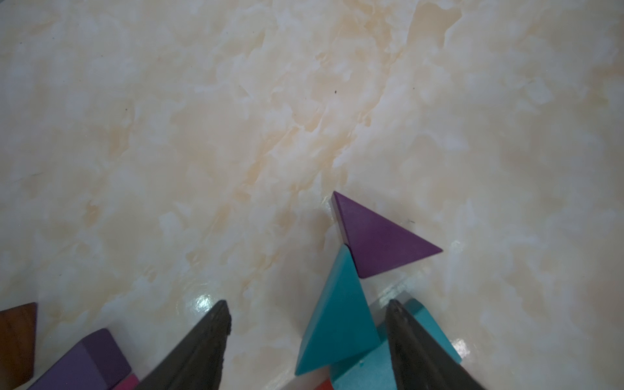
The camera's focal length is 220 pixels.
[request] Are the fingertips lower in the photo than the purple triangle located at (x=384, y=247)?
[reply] yes
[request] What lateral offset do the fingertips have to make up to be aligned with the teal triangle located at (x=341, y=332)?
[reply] 14 mm to the right
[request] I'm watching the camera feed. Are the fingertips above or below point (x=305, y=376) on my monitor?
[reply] above
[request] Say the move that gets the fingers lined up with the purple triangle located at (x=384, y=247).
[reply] 36 mm to the right; 18 mm up
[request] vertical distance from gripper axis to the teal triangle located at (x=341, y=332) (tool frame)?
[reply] 10 mm down
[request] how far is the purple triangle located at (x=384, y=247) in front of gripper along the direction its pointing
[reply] 19 mm
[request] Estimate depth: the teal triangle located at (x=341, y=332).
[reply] 99 mm
